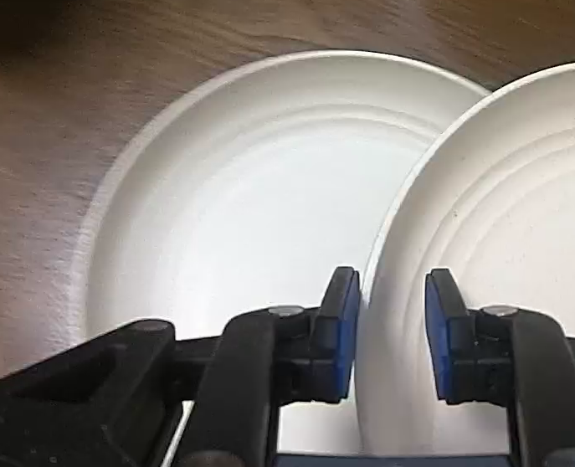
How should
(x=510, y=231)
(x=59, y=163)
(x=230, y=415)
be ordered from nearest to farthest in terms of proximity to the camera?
(x=230, y=415)
(x=510, y=231)
(x=59, y=163)

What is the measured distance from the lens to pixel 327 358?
0.342 ft

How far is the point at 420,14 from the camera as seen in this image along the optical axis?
28.4 centimetres

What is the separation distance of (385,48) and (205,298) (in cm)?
14.0

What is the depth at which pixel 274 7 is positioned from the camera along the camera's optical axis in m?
0.289

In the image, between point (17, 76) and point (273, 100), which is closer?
point (273, 100)

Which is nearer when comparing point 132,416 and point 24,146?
point 132,416

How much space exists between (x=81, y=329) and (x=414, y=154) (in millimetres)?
150

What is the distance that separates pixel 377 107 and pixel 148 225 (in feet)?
0.349

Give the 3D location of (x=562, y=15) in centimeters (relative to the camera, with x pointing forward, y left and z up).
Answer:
(28.0, -13.8, 10.9)

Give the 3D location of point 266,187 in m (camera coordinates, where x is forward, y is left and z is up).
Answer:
(0.257, 0.009, 0.019)

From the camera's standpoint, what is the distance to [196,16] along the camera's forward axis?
29.0 cm

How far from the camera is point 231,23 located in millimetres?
288

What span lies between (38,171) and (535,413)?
25.4cm

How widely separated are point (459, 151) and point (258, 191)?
0.104m

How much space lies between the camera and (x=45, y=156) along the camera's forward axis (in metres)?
0.276

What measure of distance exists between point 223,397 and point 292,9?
0.245m

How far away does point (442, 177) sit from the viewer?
173mm

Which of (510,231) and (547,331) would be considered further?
(510,231)

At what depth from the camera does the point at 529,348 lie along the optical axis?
3.55 inches

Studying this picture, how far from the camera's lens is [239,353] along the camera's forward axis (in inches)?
3.67

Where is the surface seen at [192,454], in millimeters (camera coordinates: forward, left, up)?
(69, 11, -25)

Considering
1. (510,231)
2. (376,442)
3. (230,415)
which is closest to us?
(230,415)
